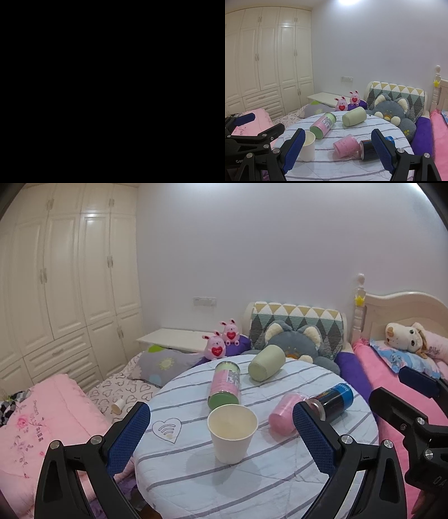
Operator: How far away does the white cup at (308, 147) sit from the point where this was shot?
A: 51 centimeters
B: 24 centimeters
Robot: B: 24 centimeters
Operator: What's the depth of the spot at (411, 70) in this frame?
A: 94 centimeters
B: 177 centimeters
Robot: A: 94 centimeters
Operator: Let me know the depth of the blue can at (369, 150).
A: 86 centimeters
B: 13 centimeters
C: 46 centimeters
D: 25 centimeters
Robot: D: 25 centimeters
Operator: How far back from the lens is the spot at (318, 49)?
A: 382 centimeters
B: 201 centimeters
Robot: B: 201 centimeters
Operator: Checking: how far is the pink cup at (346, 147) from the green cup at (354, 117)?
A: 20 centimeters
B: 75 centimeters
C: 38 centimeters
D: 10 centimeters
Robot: A: 20 centimeters
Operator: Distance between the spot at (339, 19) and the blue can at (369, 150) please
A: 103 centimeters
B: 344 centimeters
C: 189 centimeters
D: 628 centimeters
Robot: C: 189 centimeters
